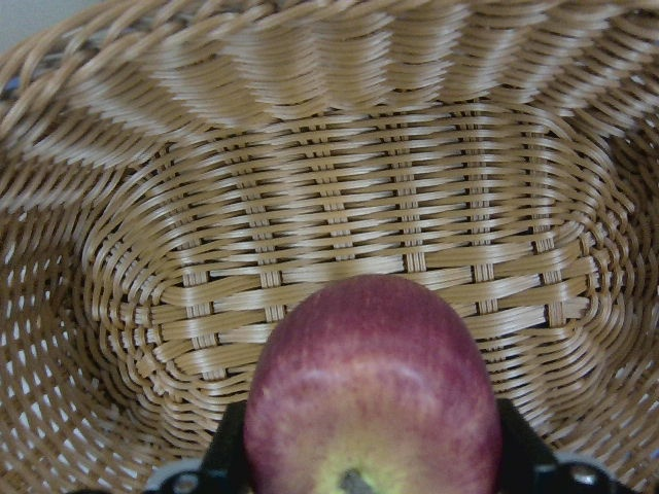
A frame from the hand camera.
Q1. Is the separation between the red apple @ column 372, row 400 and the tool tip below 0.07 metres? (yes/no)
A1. Yes.

